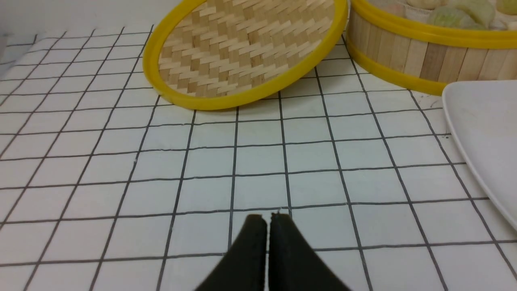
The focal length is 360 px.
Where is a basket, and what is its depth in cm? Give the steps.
Pixel: (421, 55)
Edge pixels: (423, 91), (436, 26)
Size in the image = √((436 - 423)² + (91 - 26)²) = 66 px
Real size ≈ 7.0 cm
Depth = focal length · real size / size in the image = 360 · 7.0 / 66 = 38.2 cm
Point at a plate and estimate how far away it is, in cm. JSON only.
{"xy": [480, 101], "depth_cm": 36.0}
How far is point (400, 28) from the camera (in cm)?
37.7
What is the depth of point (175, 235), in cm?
28.2
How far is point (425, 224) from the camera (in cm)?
27.4
